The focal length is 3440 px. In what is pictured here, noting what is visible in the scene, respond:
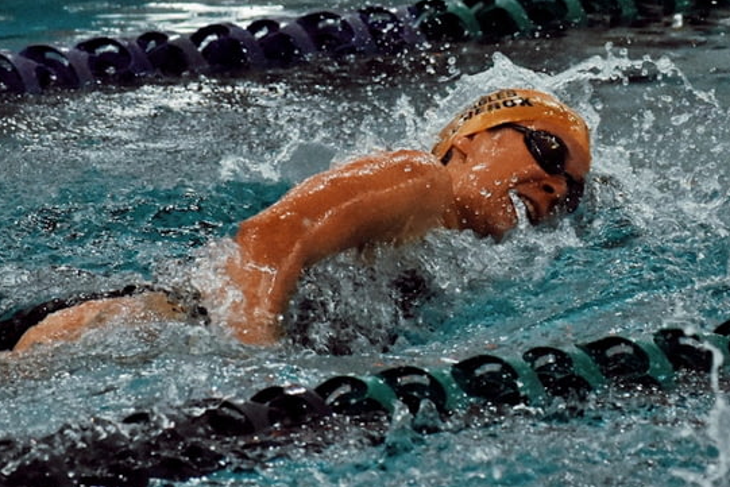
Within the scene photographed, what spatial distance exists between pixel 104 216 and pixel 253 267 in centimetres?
168

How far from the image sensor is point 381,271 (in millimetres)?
6305

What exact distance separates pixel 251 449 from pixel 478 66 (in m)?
4.64

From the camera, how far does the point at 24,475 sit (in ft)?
17.2

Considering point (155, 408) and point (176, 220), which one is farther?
point (176, 220)

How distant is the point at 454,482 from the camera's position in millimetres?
5370

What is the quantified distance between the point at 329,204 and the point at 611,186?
159 centimetres

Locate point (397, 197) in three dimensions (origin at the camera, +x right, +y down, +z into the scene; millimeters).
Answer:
(58, -82, 6184)

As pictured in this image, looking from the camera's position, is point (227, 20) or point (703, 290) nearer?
point (703, 290)

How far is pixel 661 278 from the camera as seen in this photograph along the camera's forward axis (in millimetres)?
7002

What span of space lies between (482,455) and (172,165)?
2895mm

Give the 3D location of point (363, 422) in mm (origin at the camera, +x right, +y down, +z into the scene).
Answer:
(-2, 295, 5653)

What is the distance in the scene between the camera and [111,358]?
5.95 metres

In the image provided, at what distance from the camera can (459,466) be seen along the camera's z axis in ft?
17.9

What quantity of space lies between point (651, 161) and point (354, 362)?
2.55 meters

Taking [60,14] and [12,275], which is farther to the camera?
[60,14]

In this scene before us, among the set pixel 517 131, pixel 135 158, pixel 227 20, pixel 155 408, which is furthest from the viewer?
pixel 227 20

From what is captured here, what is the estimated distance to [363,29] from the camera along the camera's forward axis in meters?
10.2

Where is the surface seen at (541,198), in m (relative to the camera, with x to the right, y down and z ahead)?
(0.35, -0.09, 6.78)

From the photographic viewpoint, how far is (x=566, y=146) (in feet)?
22.5

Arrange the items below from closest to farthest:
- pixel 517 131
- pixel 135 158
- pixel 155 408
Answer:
pixel 155 408
pixel 517 131
pixel 135 158

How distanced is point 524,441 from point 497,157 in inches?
48.9

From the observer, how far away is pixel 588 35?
34.8 ft
